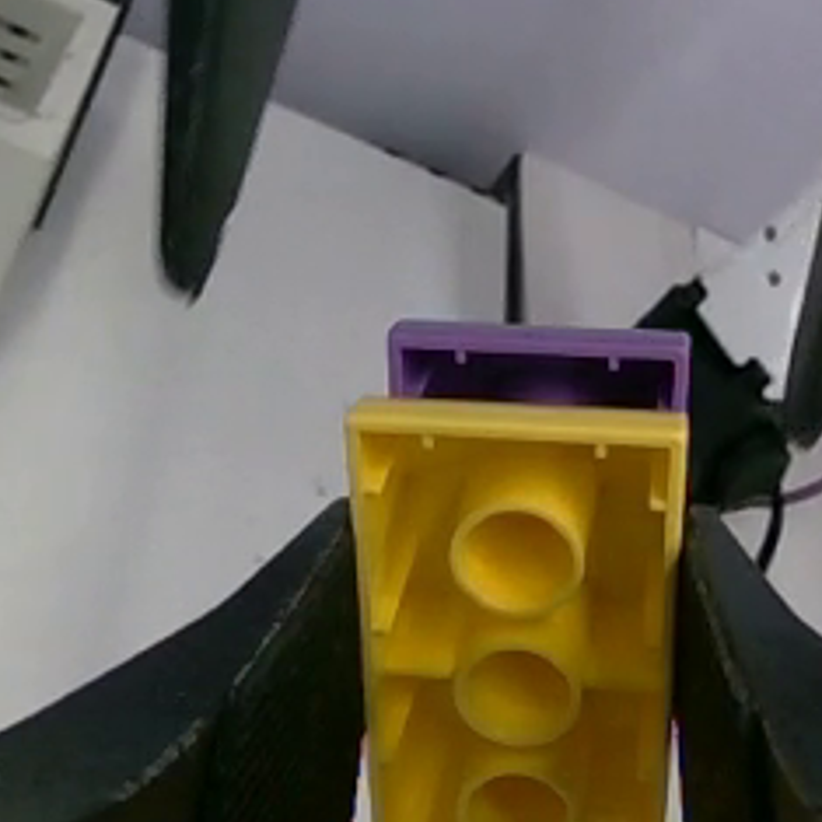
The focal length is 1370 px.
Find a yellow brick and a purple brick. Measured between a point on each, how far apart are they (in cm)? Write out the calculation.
Yellow brick: pixel (515, 522), depth ≈ 13.6 cm
Purple brick: pixel (435, 358), depth ≈ 14.6 cm
Difference across the image ≈ 1.9 cm
Depth difference = 14.6 - 13.6 = 1.0 cm
Distance = √(difference across the image² + depth difference²) = √(1.9² + 1.0²) = 2.1 cm
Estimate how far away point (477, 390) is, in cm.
14.6
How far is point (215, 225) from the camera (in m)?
0.19
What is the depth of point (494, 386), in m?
0.14
